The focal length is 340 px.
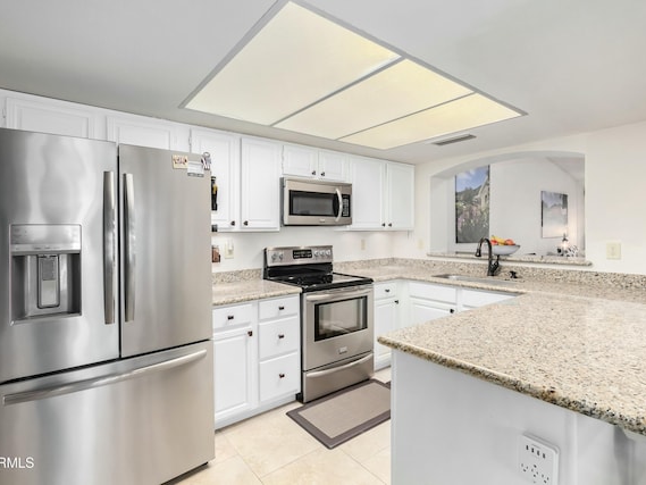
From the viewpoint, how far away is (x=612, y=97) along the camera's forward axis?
2.05 meters

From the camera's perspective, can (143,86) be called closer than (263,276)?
Yes

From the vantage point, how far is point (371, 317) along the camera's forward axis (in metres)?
3.11

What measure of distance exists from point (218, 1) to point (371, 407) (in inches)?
102

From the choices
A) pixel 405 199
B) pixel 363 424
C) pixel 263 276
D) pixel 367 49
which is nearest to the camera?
pixel 367 49

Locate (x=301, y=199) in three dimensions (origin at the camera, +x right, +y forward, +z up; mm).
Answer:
(-190, 2983, 377)

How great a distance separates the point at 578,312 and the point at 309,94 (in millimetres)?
1751

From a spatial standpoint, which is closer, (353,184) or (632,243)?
(632,243)

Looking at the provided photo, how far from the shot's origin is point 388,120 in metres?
2.47

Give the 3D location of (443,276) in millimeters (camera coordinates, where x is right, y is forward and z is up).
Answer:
(1249, 3581, -355)

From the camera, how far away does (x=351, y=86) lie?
6.18ft

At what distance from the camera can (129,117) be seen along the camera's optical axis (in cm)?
219

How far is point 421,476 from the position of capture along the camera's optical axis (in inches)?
44.7

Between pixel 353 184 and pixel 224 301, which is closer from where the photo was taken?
pixel 224 301

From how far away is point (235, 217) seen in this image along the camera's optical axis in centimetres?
264

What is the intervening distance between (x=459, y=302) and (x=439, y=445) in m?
2.05

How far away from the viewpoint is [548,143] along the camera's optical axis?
298cm

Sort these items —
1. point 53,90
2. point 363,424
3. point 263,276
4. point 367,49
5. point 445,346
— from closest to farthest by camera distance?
point 445,346, point 367,49, point 53,90, point 363,424, point 263,276

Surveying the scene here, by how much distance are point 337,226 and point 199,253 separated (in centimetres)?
168

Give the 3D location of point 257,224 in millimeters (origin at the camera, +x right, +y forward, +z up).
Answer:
(-537, 2764, 147)

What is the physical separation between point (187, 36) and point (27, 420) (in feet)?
5.69

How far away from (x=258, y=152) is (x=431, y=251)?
2277 mm

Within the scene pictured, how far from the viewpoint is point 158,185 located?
172cm
